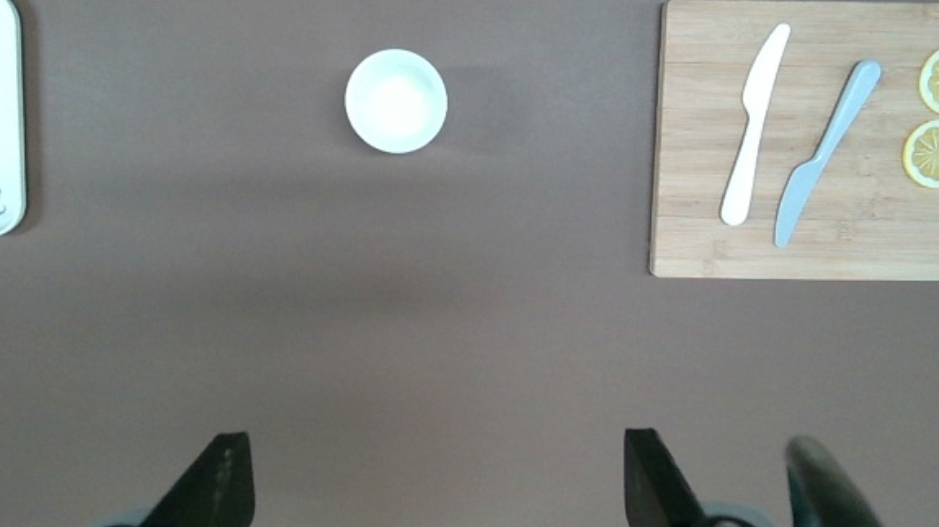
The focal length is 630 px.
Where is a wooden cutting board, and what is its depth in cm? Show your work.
Pixel: (688, 142)
Edge pixels: (823, 280), (826, 2)
Size in the image = √((826 - 823)² + (280 - 2)²) = 278 px
Physical size ≈ 23.8 cm
Distance from the camera = focal length × physical size / size in the image = 630 × 23.8 / 278 = 53.9 cm
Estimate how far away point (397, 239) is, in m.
0.568
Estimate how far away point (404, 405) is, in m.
0.589
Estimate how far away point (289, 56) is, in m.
0.547
